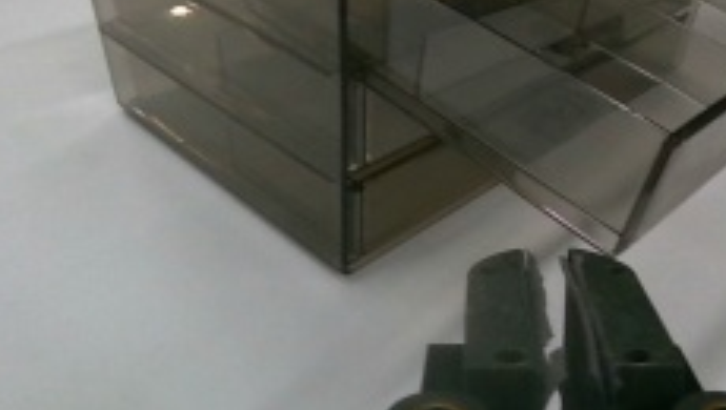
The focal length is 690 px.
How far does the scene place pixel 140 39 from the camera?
251 millimetres

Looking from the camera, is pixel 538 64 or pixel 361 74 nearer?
pixel 538 64

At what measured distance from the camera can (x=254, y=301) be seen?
8.34 inches

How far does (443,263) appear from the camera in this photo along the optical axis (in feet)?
0.74

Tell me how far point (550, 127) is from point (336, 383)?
0.09m

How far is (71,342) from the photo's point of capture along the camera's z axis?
198 mm

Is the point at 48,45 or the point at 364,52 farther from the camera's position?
the point at 48,45

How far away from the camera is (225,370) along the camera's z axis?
0.627 ft

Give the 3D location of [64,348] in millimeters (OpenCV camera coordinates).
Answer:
(-79, 39, 196)

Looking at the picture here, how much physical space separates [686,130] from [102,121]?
22.7 centimetres

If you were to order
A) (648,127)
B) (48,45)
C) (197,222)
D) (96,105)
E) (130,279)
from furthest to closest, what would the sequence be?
(48,45) > (96,105) > (197,222) > (130,279) > (648,127)

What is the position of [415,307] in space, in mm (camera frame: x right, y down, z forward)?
(17, 32, 211)

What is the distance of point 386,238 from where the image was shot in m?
0.23

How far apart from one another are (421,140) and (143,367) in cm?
10.1

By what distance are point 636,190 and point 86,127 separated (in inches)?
8.60

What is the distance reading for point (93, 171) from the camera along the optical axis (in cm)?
25.9

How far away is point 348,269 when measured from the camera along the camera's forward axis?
0.715ft

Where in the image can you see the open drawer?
(632, 108)
